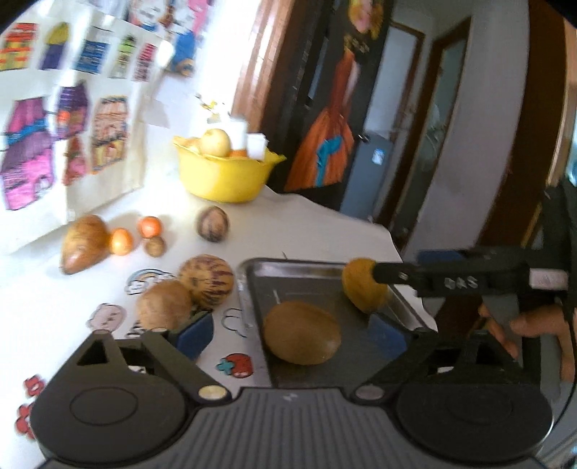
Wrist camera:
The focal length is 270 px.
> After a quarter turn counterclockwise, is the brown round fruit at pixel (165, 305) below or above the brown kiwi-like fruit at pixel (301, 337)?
below
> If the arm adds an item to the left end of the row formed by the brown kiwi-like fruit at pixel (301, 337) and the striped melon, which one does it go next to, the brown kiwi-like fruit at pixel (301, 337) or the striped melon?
the striped melon
